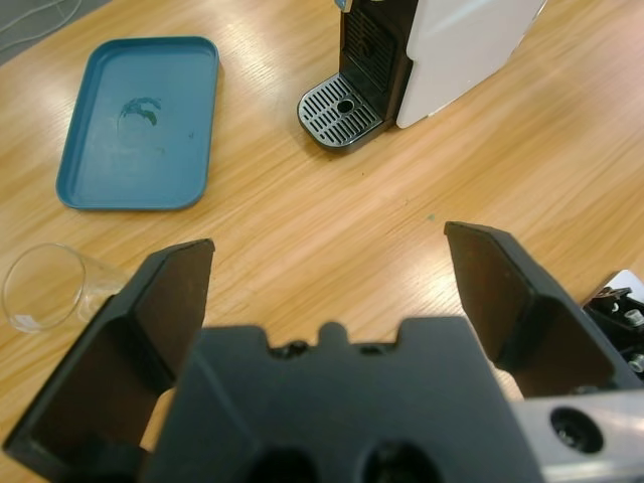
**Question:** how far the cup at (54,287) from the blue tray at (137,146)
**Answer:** The vector from the cup at (54,287) to the blue tray at (137,146) has a length of 7 inches.

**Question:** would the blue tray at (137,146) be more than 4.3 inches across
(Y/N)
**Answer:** Y.

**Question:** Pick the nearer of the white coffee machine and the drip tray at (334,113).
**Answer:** In the depth comparison of the white coffee machine and the drip tray at (334,113), the closer one is the white coffee machine.

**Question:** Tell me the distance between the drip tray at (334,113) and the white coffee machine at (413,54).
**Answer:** The 3D distance between the drip tray at (334,113) and the white coffee machine at (413,54) comes to 4 inches.

